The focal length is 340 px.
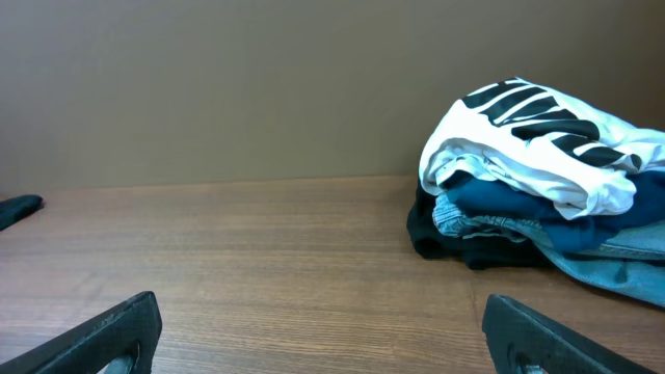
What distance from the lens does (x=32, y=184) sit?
77.2cm

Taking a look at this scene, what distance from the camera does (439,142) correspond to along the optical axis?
1.311ft

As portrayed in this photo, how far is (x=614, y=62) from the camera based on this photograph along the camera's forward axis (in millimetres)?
475

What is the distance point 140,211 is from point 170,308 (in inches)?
12.00

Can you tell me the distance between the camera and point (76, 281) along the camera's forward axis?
1.452ft

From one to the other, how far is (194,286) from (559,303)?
390mm

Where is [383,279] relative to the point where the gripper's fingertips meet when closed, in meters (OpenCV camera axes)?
(0.061, 0.069, 0.279)

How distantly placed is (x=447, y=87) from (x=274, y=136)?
30.6cm

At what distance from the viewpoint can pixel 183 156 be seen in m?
0.671

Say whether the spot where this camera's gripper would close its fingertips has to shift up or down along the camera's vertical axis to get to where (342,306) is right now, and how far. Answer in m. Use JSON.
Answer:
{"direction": "down", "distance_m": 0.090}

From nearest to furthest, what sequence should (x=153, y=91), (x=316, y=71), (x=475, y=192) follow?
(x=475, y=192), (x=316, y=71), (x=153, y=91)

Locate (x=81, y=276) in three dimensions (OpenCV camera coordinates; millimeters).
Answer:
(-333, 122, 449)

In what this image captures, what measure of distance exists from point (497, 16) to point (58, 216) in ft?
2.709

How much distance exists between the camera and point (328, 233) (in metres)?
0.472

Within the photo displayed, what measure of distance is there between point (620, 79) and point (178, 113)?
2.357 feet

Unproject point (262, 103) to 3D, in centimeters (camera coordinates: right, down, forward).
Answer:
(-11.7, -14.4, 58.9)

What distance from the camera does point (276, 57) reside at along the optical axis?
1.789 feet

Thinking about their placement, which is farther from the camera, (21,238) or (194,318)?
(21,238)

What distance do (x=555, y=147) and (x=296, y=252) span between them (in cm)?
31.1

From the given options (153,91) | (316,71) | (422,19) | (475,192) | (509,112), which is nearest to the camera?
(475,192)

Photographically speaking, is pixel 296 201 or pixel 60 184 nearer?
pixel 296 201

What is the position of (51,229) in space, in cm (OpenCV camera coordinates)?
(-49.2, 7.7, 59.0)

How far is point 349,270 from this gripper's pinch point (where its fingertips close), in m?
0.308

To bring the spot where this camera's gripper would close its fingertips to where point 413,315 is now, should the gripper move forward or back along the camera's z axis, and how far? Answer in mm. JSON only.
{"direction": "forward", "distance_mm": 230}

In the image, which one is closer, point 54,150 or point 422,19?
point 422,19

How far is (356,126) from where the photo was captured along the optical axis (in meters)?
0.584

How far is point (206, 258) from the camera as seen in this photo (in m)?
0.453
